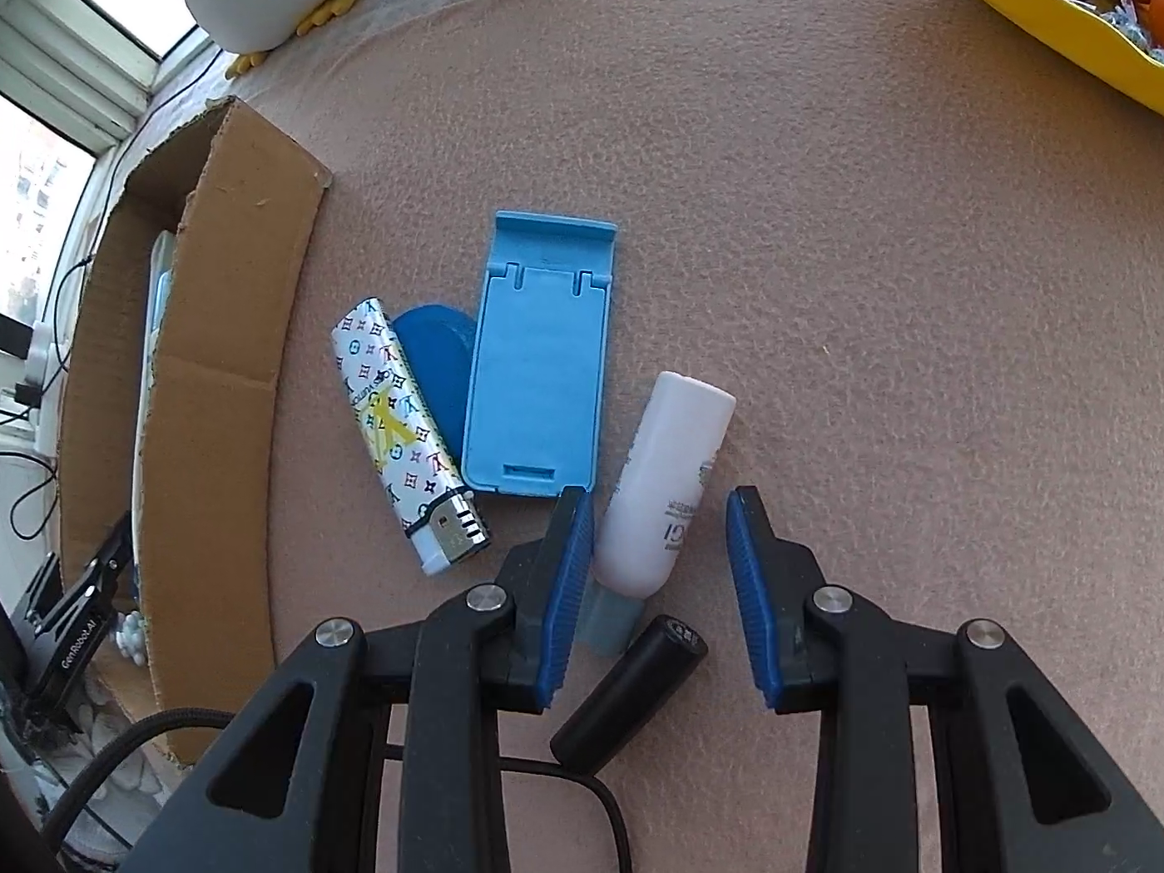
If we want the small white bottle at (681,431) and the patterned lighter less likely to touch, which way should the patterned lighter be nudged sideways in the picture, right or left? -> left
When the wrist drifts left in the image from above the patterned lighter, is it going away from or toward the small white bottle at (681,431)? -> away from
